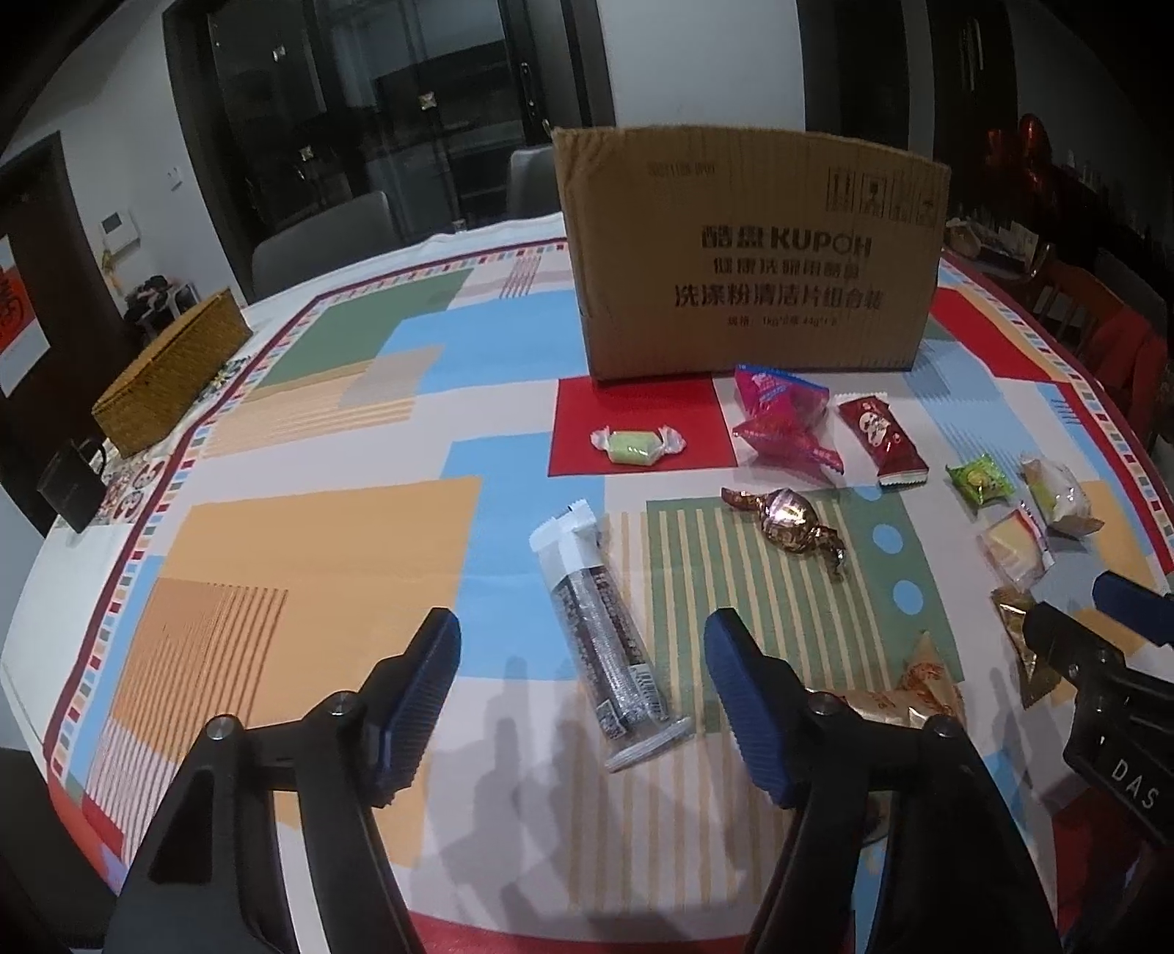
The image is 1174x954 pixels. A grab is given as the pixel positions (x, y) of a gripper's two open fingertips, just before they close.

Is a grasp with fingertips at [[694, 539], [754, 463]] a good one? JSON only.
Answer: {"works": false, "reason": "blocked"}

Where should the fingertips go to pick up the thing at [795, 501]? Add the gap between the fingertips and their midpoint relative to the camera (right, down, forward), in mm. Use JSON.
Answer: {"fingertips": [[698, 500], [856, 536]], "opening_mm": 75, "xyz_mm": [86, 9, 185]}

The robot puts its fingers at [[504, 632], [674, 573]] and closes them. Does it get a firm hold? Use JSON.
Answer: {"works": true}

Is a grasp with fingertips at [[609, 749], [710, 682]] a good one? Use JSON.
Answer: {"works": false, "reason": "slips"}

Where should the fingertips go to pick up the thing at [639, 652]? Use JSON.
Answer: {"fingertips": [[544, 643], [654, 602]]}

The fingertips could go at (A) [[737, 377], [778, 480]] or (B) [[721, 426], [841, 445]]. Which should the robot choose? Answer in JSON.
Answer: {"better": "B", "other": "blocked"}

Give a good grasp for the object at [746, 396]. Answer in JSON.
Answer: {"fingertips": [[730, 426], [832, 440]]}

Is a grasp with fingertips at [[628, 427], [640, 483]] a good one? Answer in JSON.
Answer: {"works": true}

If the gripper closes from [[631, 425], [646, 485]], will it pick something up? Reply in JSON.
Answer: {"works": true}

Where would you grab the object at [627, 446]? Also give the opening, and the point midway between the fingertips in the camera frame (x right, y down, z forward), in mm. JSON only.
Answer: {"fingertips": [[638, 480], [641, 426]], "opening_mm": 40, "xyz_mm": [30, -24, 226]}

